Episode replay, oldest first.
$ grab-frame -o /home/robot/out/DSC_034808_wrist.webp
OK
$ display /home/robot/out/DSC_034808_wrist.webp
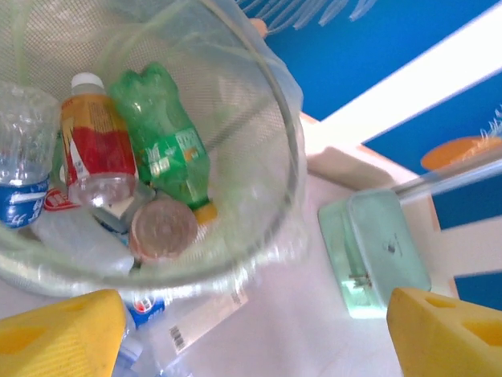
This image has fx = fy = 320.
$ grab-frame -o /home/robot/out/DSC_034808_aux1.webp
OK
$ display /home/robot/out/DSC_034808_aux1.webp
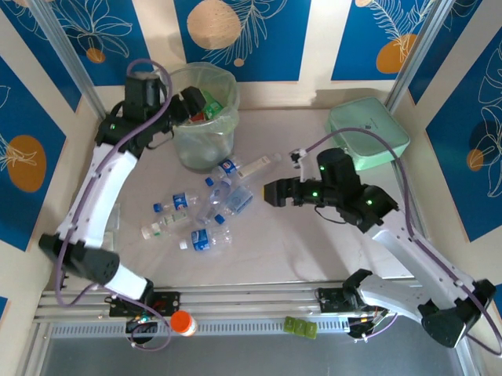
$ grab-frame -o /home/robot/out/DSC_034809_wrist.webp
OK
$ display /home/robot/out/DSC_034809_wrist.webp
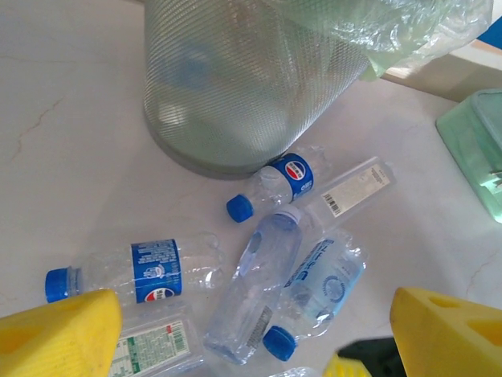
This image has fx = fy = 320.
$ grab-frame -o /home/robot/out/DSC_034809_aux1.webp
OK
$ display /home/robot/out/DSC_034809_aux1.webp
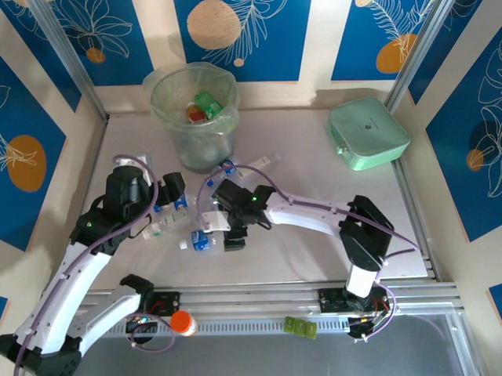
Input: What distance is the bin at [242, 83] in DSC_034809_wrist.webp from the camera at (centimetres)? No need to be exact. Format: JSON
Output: {"answer_cm": 26}
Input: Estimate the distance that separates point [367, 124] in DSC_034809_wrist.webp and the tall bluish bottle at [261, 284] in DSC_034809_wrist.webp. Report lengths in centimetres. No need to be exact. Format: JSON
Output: {"answer_cm": 39}
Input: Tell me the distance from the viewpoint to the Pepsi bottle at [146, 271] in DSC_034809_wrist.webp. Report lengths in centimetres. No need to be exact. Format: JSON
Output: {"answer_cm": 28}
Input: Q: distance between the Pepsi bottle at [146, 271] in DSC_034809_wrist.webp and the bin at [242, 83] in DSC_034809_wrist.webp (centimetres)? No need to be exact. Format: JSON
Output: {"answer_cm": 18}
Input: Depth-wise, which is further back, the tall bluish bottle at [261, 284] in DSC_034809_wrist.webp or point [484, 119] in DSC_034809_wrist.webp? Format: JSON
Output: {"answer": "point [484, 119] in DSC_034809_wrist.webp"}
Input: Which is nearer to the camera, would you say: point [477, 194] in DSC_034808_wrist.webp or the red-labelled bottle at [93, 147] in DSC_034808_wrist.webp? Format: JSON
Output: {"answer": "red-labelled bottle at [93, 147] in DSC_034808_wrist.webp"}
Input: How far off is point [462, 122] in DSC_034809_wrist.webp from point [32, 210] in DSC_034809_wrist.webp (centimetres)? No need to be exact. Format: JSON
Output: {"answer_cm": 71}
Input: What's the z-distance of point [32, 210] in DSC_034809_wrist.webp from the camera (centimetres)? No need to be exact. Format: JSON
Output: {"answer_cm": 32}
